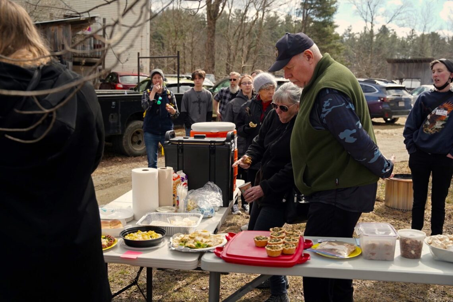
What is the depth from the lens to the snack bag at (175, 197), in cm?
331.4
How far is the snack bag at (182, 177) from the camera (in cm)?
347.3
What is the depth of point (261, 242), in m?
2.42
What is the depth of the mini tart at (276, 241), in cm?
236.3
